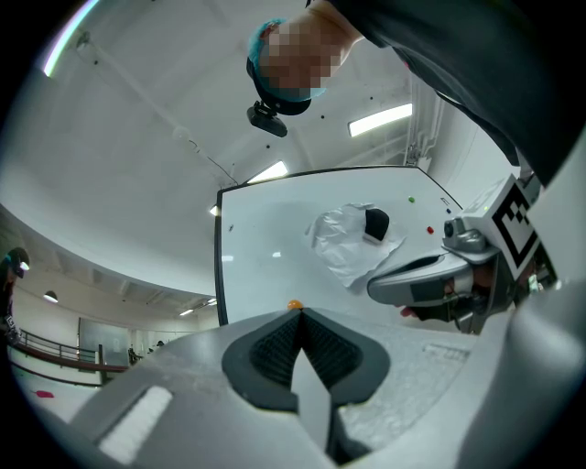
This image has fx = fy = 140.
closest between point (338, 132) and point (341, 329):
point (341, 329)
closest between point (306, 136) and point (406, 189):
point (406, 189)
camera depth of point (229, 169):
2.1 meters
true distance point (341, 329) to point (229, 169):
2.7 meters
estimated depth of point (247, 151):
2.0 meters
